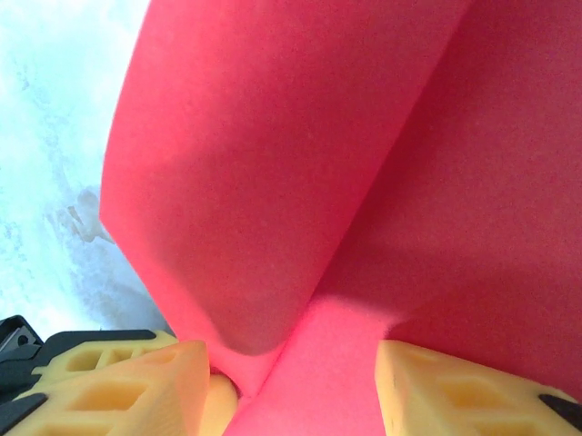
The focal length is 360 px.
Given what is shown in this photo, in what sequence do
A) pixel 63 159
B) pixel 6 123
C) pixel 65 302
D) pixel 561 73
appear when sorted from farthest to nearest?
pixel 65 302 > pixel 6 123 > pixel 63 159 > pixel 561 73

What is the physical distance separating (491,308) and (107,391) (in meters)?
0.083

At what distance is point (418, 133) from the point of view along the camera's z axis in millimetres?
78

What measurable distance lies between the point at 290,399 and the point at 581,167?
0.096 meters

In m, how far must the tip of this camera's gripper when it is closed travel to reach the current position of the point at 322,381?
0.015

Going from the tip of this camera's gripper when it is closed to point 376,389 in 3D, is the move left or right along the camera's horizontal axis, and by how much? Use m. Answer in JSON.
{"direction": "right", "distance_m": 0.021}

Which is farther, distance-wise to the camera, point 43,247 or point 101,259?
point 43,247

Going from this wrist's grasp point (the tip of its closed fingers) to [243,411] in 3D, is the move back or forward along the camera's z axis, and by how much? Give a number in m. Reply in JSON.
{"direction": "forward", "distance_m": 0.032}

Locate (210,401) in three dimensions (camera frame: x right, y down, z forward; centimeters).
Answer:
(-2.6, 5.7, 11.2)

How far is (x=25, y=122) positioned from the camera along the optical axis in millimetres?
191

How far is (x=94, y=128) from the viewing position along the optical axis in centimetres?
15.0

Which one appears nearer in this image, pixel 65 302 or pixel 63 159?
pixel 63 159

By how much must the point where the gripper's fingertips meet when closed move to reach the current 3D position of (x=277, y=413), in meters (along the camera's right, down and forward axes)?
(-0.005, 0.028, 0.023)

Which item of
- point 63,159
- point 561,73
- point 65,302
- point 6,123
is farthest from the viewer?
point 65,302

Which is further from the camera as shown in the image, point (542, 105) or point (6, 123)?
point (6, 123)

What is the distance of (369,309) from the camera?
9.0cm

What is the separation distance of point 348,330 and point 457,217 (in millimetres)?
39

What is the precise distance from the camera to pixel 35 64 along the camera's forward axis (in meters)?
0.166

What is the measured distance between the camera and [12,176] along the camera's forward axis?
0.752ft

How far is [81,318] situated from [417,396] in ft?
0.727

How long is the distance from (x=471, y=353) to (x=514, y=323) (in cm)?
1.2

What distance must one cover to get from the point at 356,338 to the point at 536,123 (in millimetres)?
62

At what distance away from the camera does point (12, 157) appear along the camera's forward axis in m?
0.219

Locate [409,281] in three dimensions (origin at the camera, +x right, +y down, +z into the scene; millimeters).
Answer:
(29, 14, 86)

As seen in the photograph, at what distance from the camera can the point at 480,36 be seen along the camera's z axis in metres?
0.067

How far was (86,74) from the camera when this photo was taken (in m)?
0.142

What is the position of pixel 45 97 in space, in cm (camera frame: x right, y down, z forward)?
(-11.9, -6.0, 17.0)
